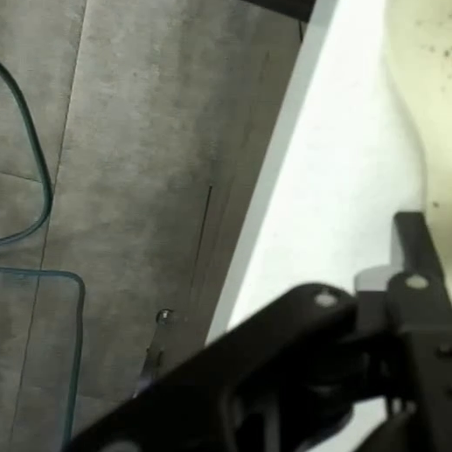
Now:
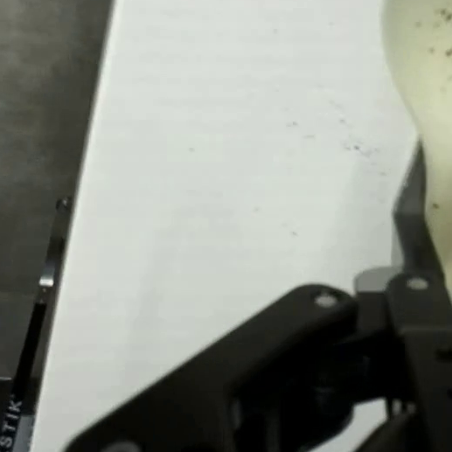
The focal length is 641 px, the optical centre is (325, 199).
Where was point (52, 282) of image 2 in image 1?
hidden
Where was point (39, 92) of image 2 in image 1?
[152, 203]
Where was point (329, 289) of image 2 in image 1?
on the gripper
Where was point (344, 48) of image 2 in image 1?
out of view
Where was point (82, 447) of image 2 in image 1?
on the gripper
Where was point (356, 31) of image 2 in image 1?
out of view
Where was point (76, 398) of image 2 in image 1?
out of view
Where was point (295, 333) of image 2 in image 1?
on the gripper
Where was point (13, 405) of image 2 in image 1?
out of view
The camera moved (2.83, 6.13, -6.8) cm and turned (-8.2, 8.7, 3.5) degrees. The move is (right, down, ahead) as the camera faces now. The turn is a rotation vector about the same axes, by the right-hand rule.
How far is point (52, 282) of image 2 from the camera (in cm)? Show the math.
Same point in image 1: hidden, so can't triangulate
Depth by eye ~ 106.0 cm
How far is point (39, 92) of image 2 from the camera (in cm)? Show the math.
Same point in image 1: (152, 203)
Lens distortion: small
Corrected for the turn = (152, 203) rotated by (8.2, -8.7, -3.5) degrees = (38, 123)
Parallax in y = 123 - 92 = 31 px
Pixels from centre = 123 - 199 = -76 px
Depth = (focal length * move down - pixels from centre * move ahead) / parallax = (641 * 6.13 - (-76) * (-6.8)) / 31 = (3929.33 - 516.8) / 31 = 3412.53 / 31 = 110.1 cm
